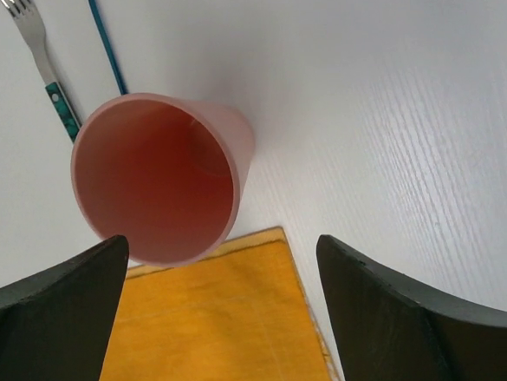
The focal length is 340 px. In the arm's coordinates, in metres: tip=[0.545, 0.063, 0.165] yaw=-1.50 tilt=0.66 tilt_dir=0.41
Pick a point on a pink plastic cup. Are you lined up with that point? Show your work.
Pink plastic cup: at (161, 162)
Spot straight below the gripper: (227, 230)
Offset right in the picture ≈ -0.070 m
Offset up in the picture ≈ 0.015 m
Picture right, in the arm's axes = (cos(yaw), sin(yaw)) = (cos(-1.50), sin(-1.50)) = (0.071, -0.997)
Picture up, in the arm's axes = (-sin(yaw), cos(yaw)) = (0.997, 0.071)
Move = offset right · picture right + offset up · picture up = -0.070 · (0.071, -0.997) + 0.015 · (0.997, 0.071) = (0.010, 0.071) m
Goal = tip + move = (0.545, 0.063) + (0.010, 0.071) = (0.555, 0.134) m
Distance to move = √(0.010² + 0.071²) = 0.072 m
Lined up (within 0.02 m)? 0.072 ≥ 0.02, so no
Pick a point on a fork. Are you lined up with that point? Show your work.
Fork: at (24, 16)
Spot straight below the gripper: (227, 230)
Offset right in the picture ≈ -0.209 m
Offset up in the picture ≈ 0.127 m
Picture right, in the arm's axes = (cos(yaw), sin(yaw)) = (cos(-1.50), sin(-1.50)) = (0.071, -0.997)
Picture up, in the arm's axes = (-sin(yaw), cos(yaw)) = (0.997, 0.071)
Move = offset right · picture right + offset up · picture up = -0.209 · (0.071, -0.997) + 0.127 · (0.997, 0.071) = (0.112, 0.217) m
Goal = tip + move = (0.545, 0.063) + (0.112, 0.217) = (0.657, 0.280) m
Distance to move = √(0.112² + 0.217²) = 0.244 m
Lined up (within 0.02 m)? 0.244 ≥ 0.02, so no
